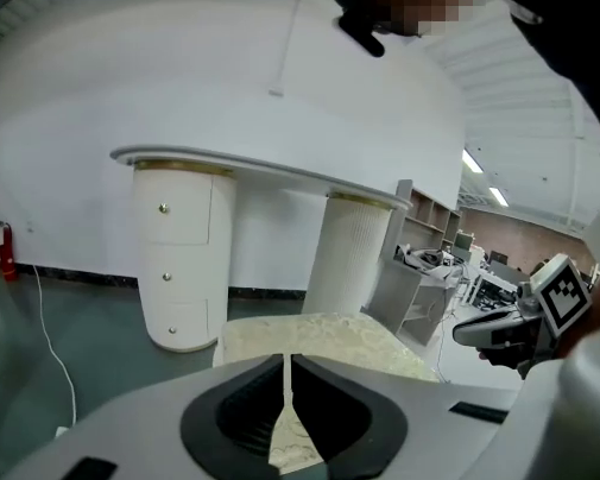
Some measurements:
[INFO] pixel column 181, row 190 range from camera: 45.3 cm
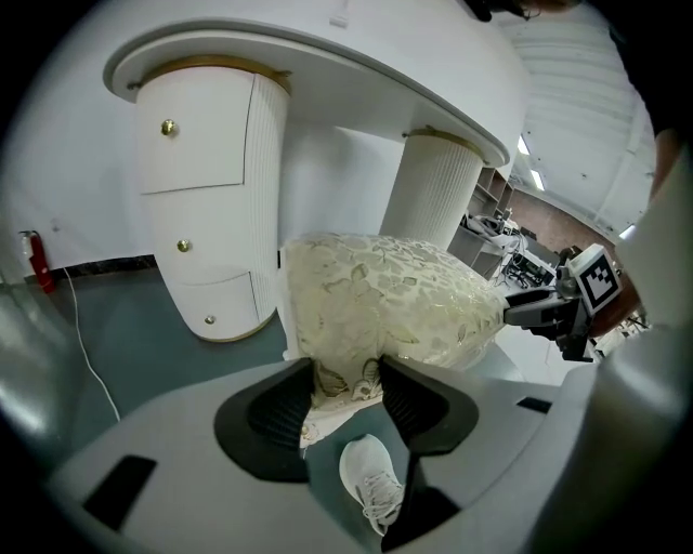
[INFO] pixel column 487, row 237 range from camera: 91.6 cm
